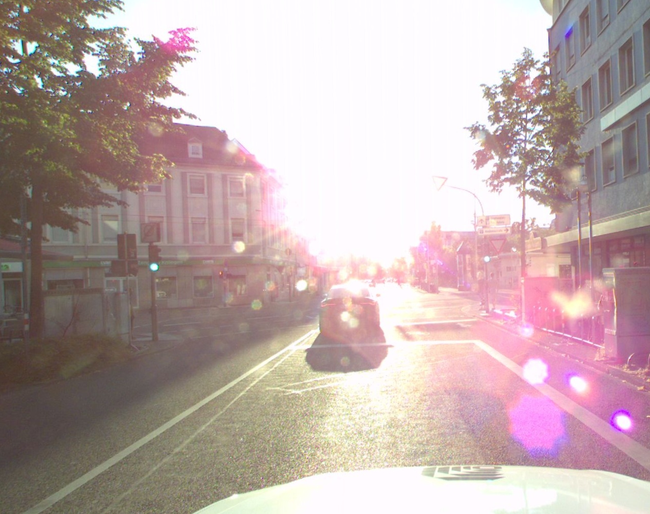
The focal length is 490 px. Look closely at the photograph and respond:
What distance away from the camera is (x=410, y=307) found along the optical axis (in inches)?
1096

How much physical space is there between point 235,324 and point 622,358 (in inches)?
681

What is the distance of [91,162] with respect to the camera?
11.3m

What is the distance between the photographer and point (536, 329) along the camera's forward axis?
1280 cm

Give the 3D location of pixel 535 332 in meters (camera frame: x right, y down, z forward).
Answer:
(5.59, 1.98, 12.18)

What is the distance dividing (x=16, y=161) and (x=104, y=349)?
429cm

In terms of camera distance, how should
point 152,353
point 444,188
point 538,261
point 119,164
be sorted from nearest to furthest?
point 119,164 < point 152,353 < point 444,188 < point 538,261

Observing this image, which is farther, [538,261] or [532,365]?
[538,261]

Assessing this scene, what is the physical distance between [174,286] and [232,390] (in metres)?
35.9

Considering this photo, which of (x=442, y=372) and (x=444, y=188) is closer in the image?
(x=442, y=372)

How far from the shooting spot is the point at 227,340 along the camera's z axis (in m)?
16.0

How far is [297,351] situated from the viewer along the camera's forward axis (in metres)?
11.7

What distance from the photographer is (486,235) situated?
69.3ft

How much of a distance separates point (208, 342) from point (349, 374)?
8.02m

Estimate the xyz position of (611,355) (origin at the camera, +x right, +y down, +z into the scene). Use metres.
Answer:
(5.09, 1.73, 7.84)

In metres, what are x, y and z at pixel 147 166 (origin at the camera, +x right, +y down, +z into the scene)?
(-3.51, -1.86, 11.89)

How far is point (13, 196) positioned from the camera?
13.3 meters

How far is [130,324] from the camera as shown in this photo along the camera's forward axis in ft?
46.4

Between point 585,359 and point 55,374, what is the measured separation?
9807 millimetres

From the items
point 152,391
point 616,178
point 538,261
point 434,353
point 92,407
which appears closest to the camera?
point 92,407

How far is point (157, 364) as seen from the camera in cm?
1162

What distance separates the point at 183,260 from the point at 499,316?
29444 mm

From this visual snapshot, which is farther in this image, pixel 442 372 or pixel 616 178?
pixel 616 178
